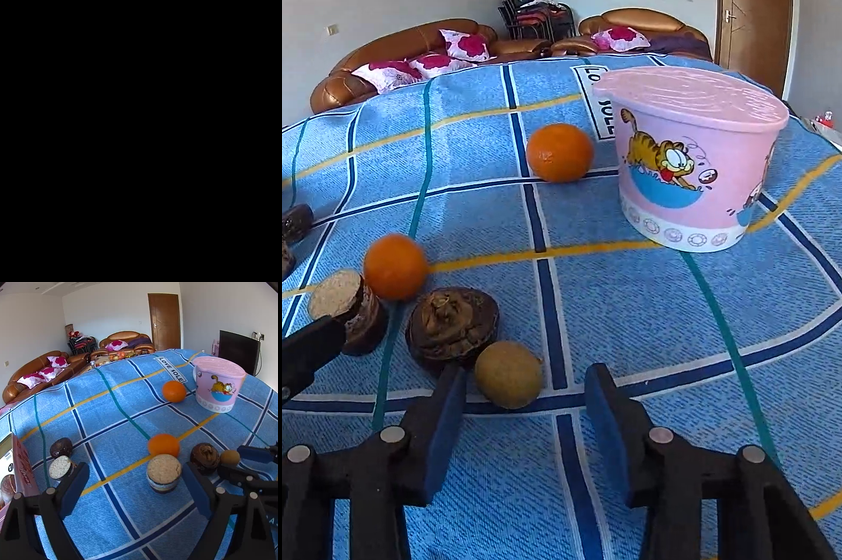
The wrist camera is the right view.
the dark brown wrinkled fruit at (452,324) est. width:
4.1 cm
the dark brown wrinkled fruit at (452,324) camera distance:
12.7 cm
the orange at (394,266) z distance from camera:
15.0 cm
